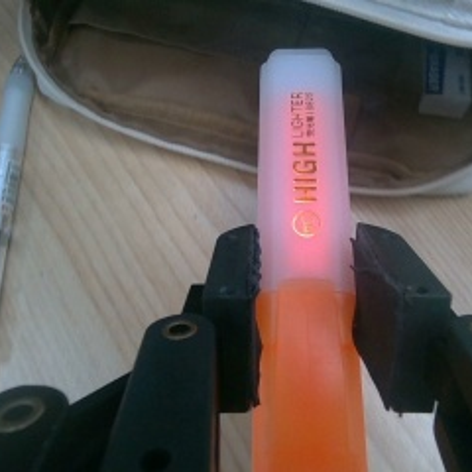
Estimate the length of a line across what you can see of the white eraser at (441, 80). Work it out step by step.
Actual span ≈ 1.7 cm
Endpoints: (425, 78), (470, 85)
Span in pixels = √((470 − 425)² + (85 − 78)²) = 46 px
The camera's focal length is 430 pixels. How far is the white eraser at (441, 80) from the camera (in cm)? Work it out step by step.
Distance from the camera = focal length × actual span / span in pixels = 430 × 1.7 / 46 = 15.9 cm
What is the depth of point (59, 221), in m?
0.170
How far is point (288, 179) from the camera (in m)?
0.094
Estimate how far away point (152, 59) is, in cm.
18.6
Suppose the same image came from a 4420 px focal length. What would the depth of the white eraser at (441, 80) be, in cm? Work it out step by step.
Distance from the camera = focal length × actual span / span in pixels = 4420 × 1.7 / 46 = 163.3 cm
